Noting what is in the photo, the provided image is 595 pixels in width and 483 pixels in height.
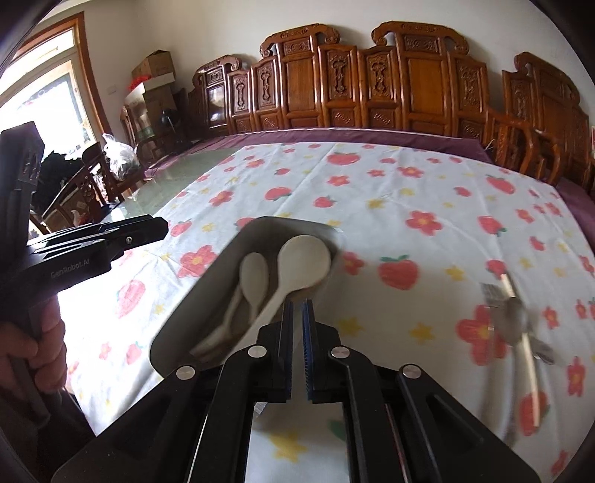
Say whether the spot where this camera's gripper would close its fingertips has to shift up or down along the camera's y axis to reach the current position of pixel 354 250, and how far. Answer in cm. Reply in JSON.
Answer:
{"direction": "up", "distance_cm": 3.7}

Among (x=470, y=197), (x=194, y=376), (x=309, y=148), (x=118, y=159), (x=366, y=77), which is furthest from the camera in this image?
(x=118, y=159)

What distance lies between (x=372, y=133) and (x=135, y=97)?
183.9 centimetres

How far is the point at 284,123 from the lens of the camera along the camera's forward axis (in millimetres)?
1256

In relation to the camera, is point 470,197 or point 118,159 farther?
point 118,159

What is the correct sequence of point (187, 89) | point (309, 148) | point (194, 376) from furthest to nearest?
1. point (187, 89)
2. point (309, 148)
3. point (194, 376)

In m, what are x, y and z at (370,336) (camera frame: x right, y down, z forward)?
(0.069, 0.080, 0.197)

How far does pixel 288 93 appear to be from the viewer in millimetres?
1140

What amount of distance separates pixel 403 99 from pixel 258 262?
1.14 meters

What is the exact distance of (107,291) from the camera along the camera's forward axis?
1.023 ft

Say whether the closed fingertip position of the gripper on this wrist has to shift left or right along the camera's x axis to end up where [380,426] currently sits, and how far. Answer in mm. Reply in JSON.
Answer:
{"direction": "right", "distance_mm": 21}

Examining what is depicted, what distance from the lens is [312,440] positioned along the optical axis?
0.14m

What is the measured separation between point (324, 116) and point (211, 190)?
3.080 ft

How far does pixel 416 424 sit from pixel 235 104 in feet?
5.70

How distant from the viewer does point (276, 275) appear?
0.27m

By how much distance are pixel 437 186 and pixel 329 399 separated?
41.7 centimetres

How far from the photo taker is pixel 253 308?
238 mm

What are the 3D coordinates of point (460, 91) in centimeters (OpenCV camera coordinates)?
(80.1, -77.3, 68.7)

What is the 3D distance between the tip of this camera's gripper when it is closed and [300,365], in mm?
90

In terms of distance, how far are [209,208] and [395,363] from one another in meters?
0.41

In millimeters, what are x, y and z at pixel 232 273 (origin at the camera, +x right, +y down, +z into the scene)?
(-73, 26, 257)

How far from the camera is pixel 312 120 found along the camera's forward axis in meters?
1.17

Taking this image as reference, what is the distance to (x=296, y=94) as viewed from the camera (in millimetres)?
1119

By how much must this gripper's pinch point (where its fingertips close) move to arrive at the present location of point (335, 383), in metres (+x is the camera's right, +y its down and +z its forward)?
(0.013, 0.009, -0.061)

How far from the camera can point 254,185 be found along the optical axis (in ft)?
1.53

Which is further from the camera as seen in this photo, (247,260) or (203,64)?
(203,64)

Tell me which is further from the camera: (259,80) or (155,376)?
(259,80)
